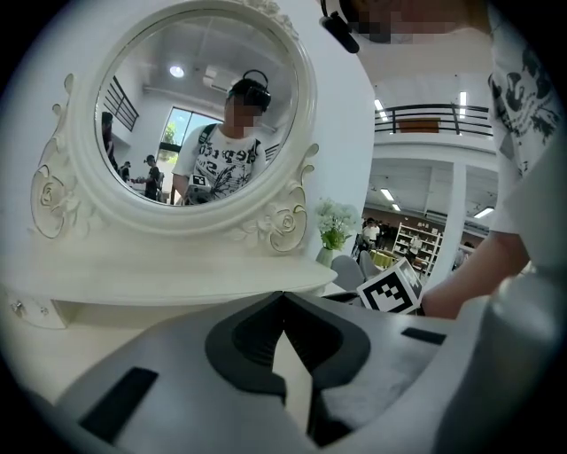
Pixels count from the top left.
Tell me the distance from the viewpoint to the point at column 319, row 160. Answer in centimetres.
about 39.8 centimetres

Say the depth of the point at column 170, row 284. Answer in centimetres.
about 15.5 centimetres

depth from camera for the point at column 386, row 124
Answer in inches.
about 85.0 inches

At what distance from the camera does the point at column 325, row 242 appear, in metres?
about 0.414 metres

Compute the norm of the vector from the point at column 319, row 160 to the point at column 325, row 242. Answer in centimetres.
about 26.6 centimetres

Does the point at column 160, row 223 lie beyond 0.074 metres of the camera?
yes

